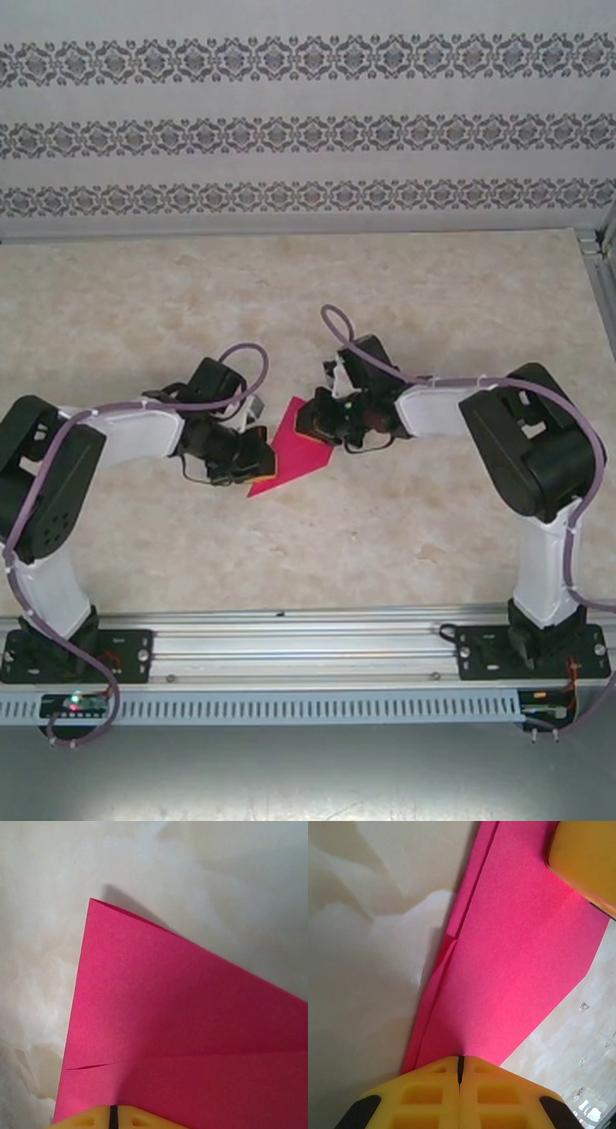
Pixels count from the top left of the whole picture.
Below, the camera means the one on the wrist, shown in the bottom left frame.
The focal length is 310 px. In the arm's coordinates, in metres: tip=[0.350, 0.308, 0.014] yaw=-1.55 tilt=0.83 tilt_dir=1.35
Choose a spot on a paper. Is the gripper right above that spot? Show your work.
Paper: pixel (192, 1025)
Where the gripper would land: (122, 1116)
Gap right in the image ≈ 0.022 m
Gap up in the image ≈ 0.036 m
Image right, in the arm's axes = (cos(yaw), sin(yaw)) = (cos(-1.55), sin(-1.55)) = (0.021, -1.000)
Image up, in the arm's axes = (-sin(yaw), cos(yaw)) = (1.000, 0.021)
Move = gap right × image right + gap up × image up = 0.022 × (0.021, -1.000) + 0.036 × (1.000, 0.021) = (0.036, -0.021) m
Target = tip + move = (0.350, 0.308) + (0.036, -0.021) = (0.386, 0.287) m
Length of the move = √(0.036² + (-0.021)²) = 0.042 m
Lined up (within 0.02 m)? 0.042 ≥ 0.02, so no
